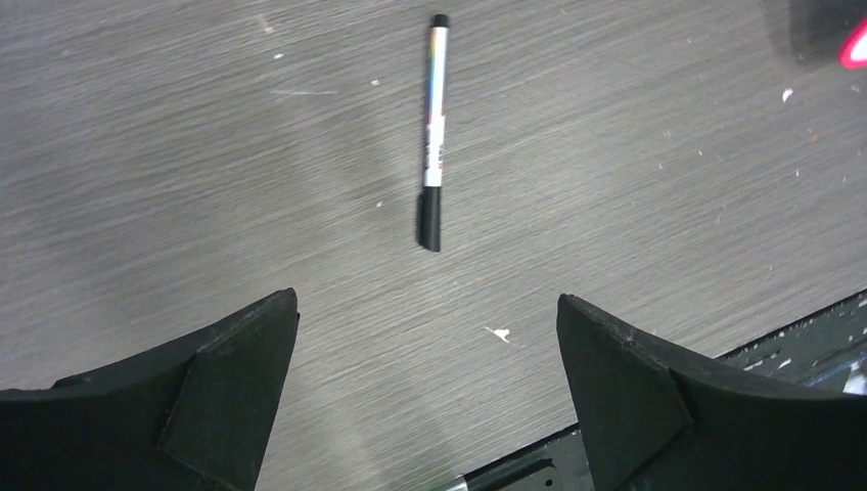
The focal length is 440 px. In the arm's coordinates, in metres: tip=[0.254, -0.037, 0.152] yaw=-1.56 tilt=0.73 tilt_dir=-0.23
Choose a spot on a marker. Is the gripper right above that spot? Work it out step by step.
Marker: at (431, 210)
Spot straight below the gripper: (383, 239)
Offset right in the picture ≈ 0.031 m
Offset up in the picture ≈ 0.020 m
Picture right, in the arm's axes = (cos(yaw), sin(yaw)) = (cos(-1.56), sin(-1.56)) = (0.011, -1.000)
Picture up, in the arm's axes = (-sin(yaw), cos(yaw)) = (1.000, 0.011)
Move = offset right × picture right + offset up × picture up = 0.031 × (0.011, -1.000) + 0.020 × (1.000, 0.011) = (0.020, -0.031) m
Goal = tip + move = (0.254, -0.037) + (0.020, -0.031) = (0.274, -0.068) m
Distance to move = √(0.020² + (-0.031)²) = 0.037 m
Lined up (within 0.02 m)? 0.037 ≥ 0.02, so no
